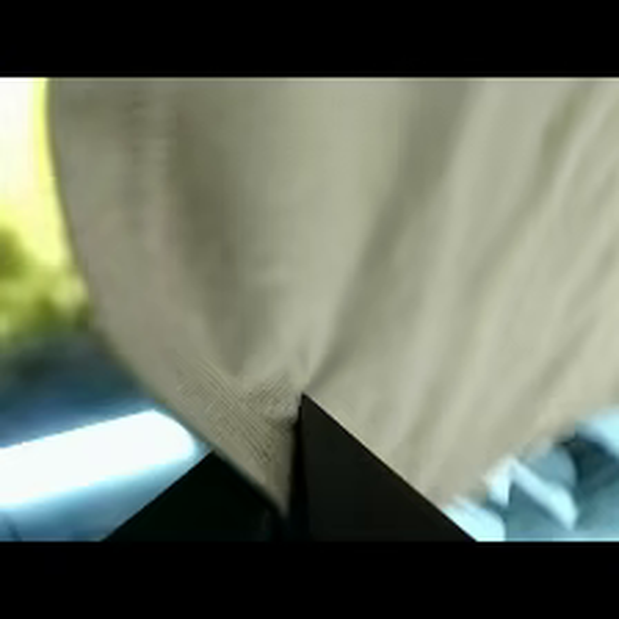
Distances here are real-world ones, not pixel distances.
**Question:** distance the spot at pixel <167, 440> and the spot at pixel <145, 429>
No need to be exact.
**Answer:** Around 1cm.

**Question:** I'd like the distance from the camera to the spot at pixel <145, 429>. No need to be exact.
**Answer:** I'd say 21cm.

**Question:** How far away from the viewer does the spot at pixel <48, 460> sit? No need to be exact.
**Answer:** The spot at pixel <48, 460> sits about 19cm away.

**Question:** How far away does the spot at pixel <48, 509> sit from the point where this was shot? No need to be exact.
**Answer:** Depth: 20cm.

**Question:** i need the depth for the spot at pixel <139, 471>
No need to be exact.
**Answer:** Estimated at 21cm.

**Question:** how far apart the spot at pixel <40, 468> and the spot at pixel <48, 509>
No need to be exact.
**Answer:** Around 2cm, point to point.

